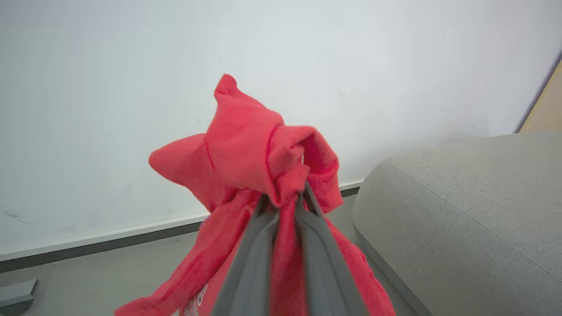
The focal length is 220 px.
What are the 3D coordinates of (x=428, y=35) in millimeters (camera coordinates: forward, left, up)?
(657, -466, 420)

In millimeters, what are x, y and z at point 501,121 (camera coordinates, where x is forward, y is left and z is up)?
(1113, -1199, 249)

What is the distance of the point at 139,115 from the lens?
0.479 meters

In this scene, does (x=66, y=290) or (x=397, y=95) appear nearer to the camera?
(x=66, y=290)

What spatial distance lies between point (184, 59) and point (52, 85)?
258 mm

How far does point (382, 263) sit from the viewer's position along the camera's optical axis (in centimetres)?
56.0

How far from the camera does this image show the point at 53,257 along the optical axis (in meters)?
0.551

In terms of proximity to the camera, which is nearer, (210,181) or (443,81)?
(210,181)

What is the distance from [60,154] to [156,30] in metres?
0.348

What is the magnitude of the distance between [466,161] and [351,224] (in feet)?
1.299

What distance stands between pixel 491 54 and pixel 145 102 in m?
1.225

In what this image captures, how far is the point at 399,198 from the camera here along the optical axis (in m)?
0.486

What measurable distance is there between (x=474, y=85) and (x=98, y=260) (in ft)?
4.868

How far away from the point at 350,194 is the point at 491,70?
0.795m

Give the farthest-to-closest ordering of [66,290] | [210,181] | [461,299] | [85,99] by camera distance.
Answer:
[66,290] > [85,99] > [461,299] > [210,181]

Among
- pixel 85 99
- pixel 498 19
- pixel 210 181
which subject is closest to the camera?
pixel 210 181

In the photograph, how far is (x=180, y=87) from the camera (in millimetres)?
483

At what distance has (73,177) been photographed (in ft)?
1.600

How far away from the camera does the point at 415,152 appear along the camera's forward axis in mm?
551

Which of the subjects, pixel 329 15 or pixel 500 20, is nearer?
pixel 329 15

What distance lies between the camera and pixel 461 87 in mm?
838

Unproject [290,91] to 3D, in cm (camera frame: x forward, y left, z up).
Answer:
(58.8, -2.4, 21.0)

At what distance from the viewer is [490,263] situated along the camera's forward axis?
33.6 centimetres
